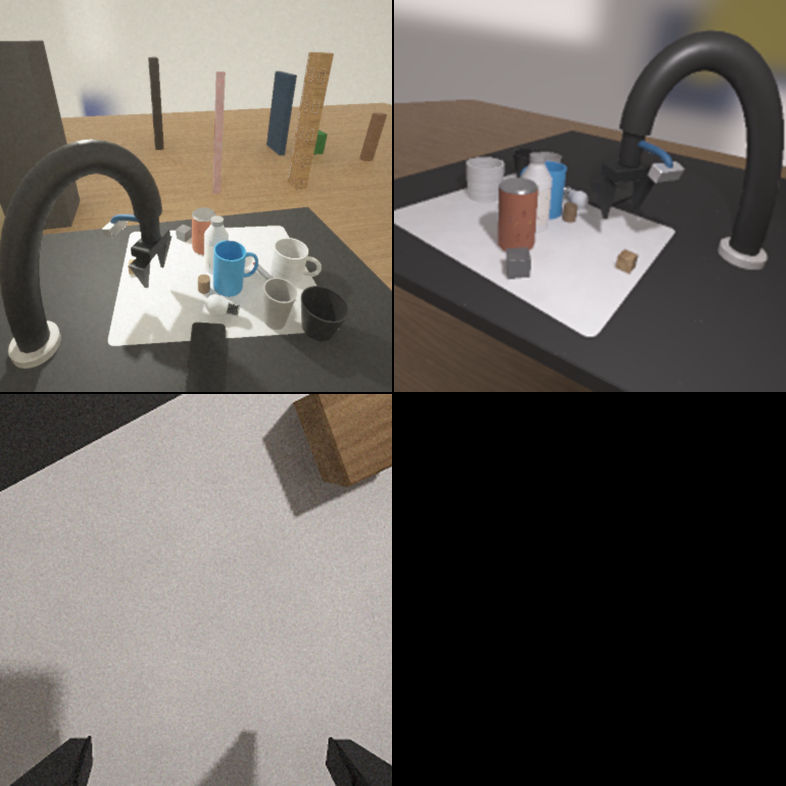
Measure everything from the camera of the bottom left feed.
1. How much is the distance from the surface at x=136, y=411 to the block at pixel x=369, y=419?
2.9 inches
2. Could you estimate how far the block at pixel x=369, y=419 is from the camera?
5.0 inches
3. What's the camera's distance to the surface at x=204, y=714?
7.2 inches
